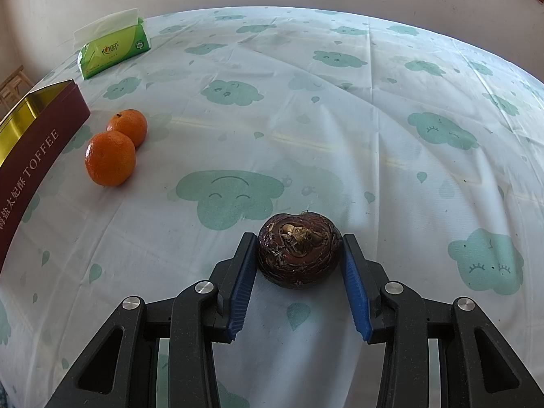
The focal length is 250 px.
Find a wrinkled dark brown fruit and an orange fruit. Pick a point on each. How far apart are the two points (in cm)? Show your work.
Wrinkled dark brown fruit: pixel (299, 249), depth ≈ 10.3 cm
Orange fruit: pixel (110, 158), depth ≈ 13.2 cm
Difference in the image plane ≈ 13.3 cm
Depth difference = 13.2 − 10.3 = 2.9 cm
Total distance = √(difference in the image plane² + depth difference²) = √(13.3² + 2.9²) = 13.6 cm
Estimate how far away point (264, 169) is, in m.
0.16
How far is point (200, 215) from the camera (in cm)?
13.9
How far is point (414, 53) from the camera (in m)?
0.31
